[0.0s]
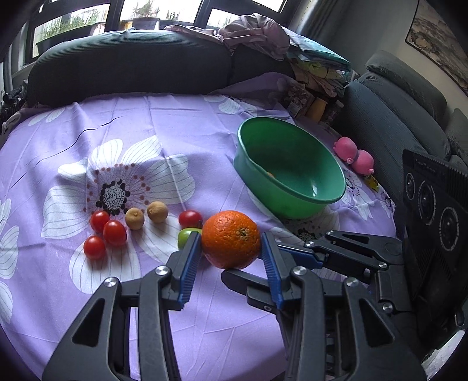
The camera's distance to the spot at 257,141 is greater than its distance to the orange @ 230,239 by 9.5 inches.
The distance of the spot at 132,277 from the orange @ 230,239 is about 5.4 inches.
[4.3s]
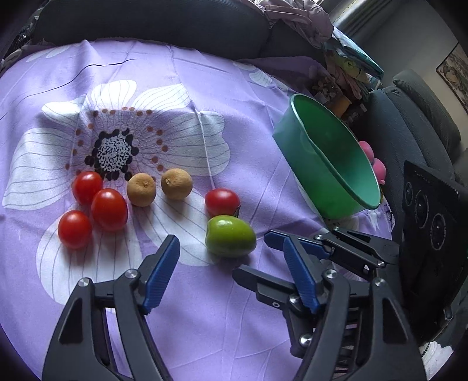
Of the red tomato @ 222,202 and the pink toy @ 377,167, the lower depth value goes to the red tomato.
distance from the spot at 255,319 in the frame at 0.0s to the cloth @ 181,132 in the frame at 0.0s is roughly 13.5 inches
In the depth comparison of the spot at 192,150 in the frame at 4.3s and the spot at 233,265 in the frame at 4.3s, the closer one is the spot at 233,265 in the frame at 4.3s.
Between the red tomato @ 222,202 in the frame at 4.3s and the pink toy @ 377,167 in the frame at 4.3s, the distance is 24.1 inches.
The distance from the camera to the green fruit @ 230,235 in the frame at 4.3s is 5.0 inches.
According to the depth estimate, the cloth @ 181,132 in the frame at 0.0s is 13.5 inches from the camera.
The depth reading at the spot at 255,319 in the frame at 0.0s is 5.9 inches.
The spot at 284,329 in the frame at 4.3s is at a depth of 4.6 inches.
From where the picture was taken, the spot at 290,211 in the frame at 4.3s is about 6.6 inches away.
